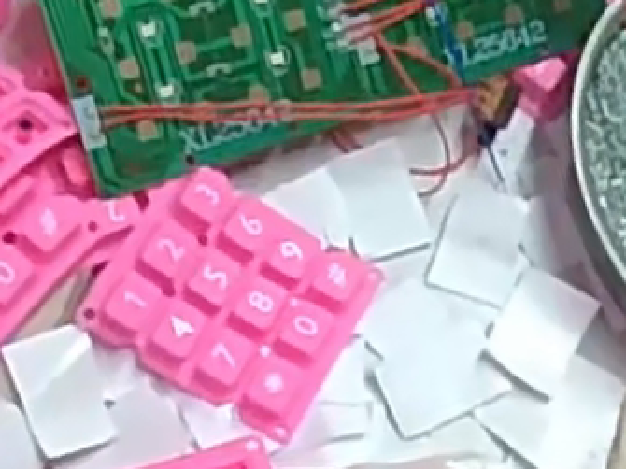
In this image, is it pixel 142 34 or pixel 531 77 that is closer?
pixel 142 34

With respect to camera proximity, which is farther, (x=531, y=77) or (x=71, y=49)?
(x=531, y=77)

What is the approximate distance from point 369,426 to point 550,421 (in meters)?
0.045

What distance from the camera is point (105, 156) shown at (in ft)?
1.020

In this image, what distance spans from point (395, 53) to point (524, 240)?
58mm

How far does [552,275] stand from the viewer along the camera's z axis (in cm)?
33.2

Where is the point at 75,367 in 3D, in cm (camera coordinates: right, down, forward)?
(-5.6, 3.1, 30.8)

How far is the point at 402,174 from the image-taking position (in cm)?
33.6

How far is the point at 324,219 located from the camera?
1.080ft

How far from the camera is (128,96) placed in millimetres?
310

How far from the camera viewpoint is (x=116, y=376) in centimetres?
31.2

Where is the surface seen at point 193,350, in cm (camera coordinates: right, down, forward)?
(-2.8, 2.7, 30.7)

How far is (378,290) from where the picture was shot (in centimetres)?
32.6

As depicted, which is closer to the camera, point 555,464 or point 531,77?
point 555,464

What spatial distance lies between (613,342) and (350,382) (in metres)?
0.069

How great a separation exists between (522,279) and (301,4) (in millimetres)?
88

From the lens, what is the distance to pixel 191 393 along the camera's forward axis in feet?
1.019

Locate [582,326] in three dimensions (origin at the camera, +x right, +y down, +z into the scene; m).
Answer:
(0.067, 0.023, 0.321)

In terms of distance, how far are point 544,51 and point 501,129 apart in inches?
0.96

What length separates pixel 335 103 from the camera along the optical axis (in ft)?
1.071

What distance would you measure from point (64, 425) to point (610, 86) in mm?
165
